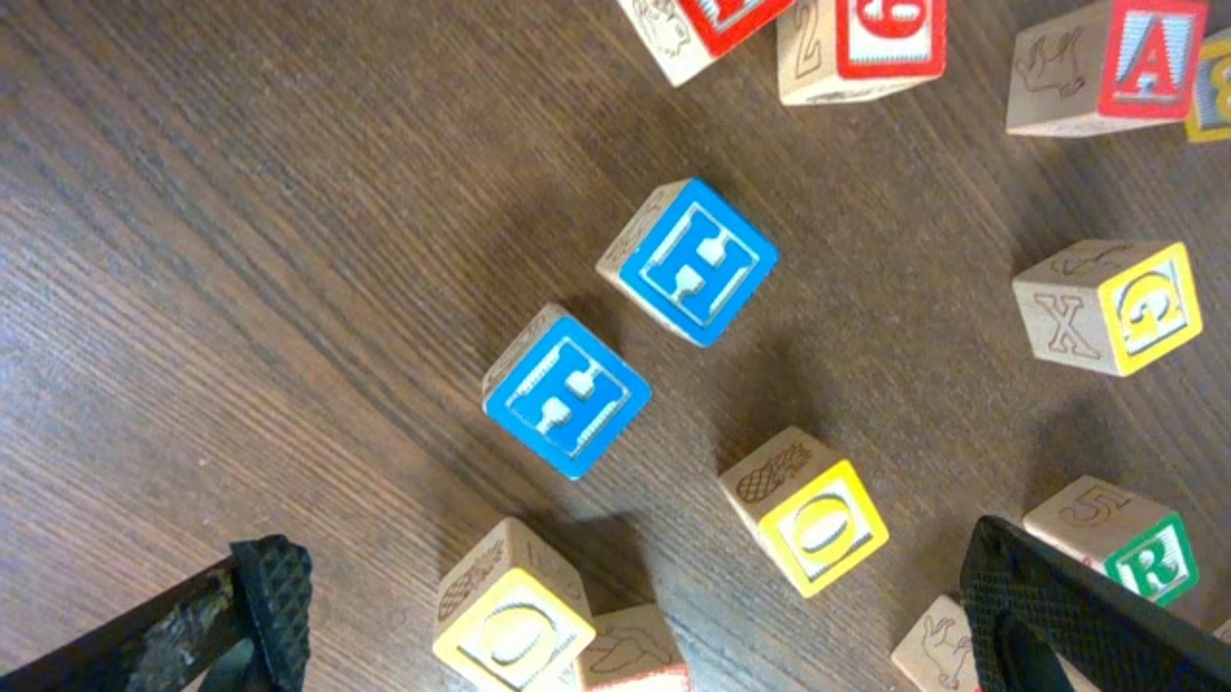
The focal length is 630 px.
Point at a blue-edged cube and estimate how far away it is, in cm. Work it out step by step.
Position in the image: (566, 395)
Opposite edges: (521, 440), (604, 344)
Size in the image = sqrt((604 - 521)^2 + (440 - 344)^2) = 127 px
Actual size ≈ 3.0 cm
Distance = focal length * actual size / size in the image = 630 * 3.0 / 127 = 14.9 cm
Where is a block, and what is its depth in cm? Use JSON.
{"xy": [1108, 308], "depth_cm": 17.6}
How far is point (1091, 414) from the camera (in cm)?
22.0
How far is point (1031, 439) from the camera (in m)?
0.216
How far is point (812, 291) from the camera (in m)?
0.190
